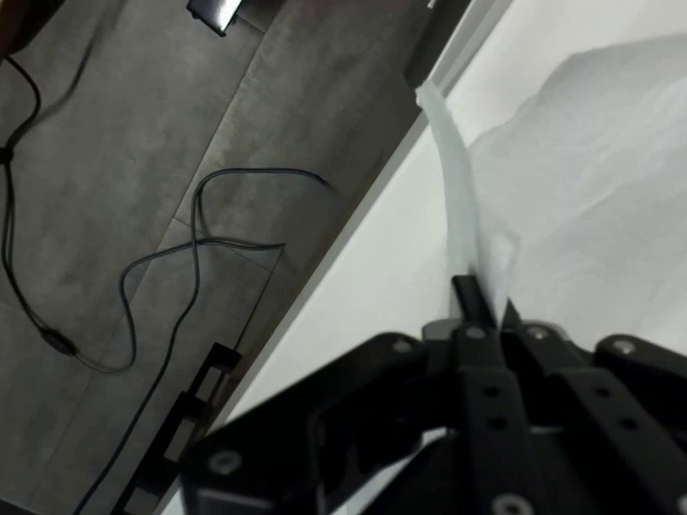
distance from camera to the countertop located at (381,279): 10.5 in
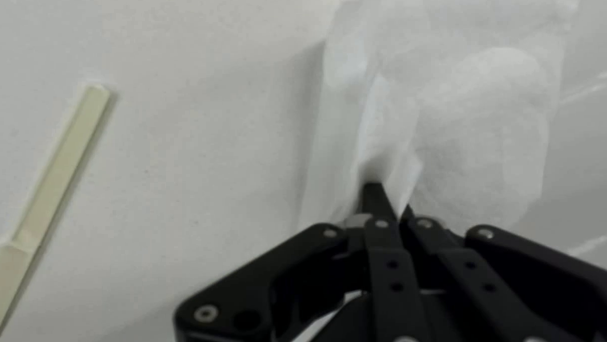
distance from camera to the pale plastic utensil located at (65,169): 6.1 in
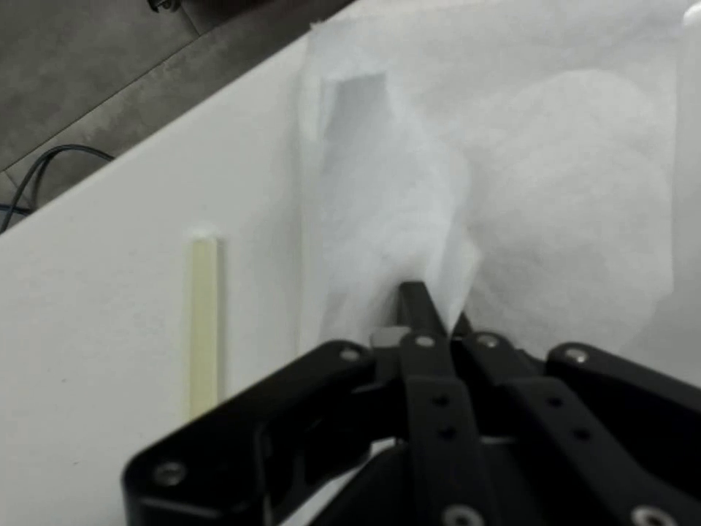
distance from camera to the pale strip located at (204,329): 6.7 in
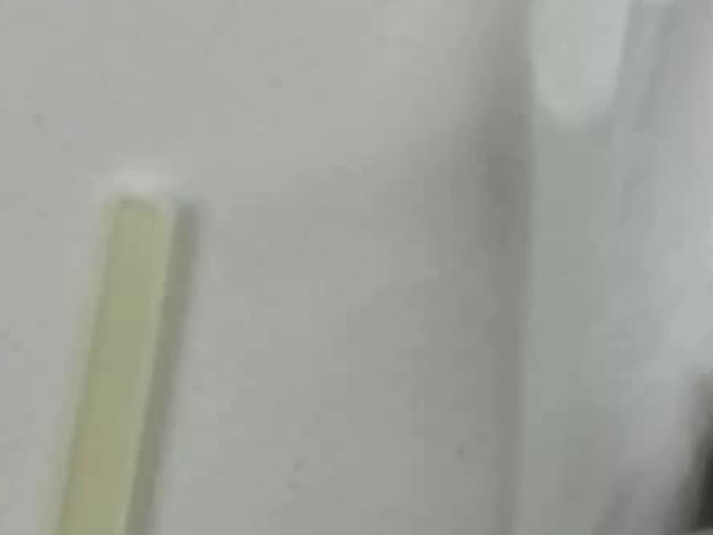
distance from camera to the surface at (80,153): 6.3 in
